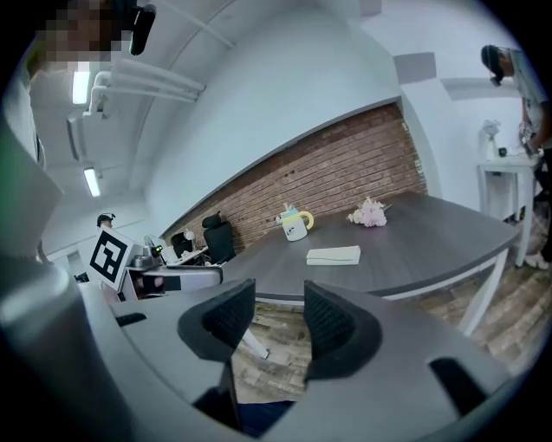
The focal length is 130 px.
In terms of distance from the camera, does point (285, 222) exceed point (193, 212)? nope
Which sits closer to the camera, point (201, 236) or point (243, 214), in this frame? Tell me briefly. Point (243, 214), I think.
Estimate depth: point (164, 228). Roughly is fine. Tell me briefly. I'd estimate 9 ft.
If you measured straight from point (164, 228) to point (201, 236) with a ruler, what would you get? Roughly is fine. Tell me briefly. roughly 5 ft
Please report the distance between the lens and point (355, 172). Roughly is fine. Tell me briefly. Roughly 3 ft from the viewpoint.
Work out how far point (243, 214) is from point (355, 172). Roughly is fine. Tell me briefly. Estimated: 4 ft.
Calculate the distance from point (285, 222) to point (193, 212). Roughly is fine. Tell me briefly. Somewhere around 7 ft.
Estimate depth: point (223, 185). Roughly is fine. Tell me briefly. Roughly 5 ft from the viewpoint.
